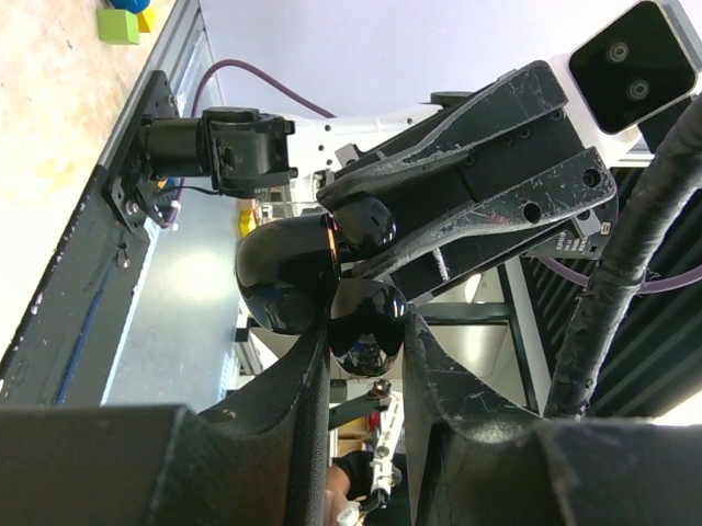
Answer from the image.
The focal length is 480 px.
From the lens, the point at (671,465) is about 3 cm away.
The range from the camera to the point at (9,132) is 31 cm.
The depth of the point at (71,155) is 38 cm.
